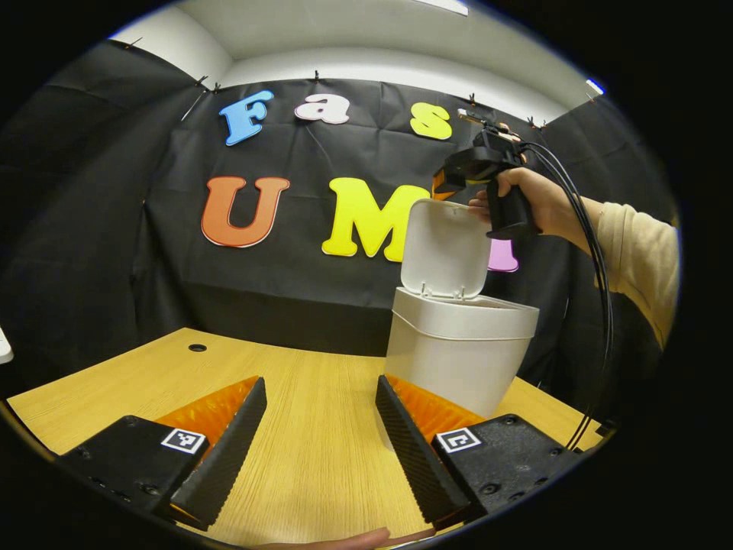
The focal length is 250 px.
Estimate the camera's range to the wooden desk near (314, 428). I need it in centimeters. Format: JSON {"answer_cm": 31.7}
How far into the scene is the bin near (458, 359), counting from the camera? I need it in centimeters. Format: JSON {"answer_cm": 26.4}
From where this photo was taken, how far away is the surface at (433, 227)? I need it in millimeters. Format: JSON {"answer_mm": 438}
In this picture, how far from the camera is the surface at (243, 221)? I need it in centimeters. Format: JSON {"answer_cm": 67.7}
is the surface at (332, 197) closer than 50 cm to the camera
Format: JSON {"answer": false}
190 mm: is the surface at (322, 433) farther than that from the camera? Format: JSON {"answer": true}
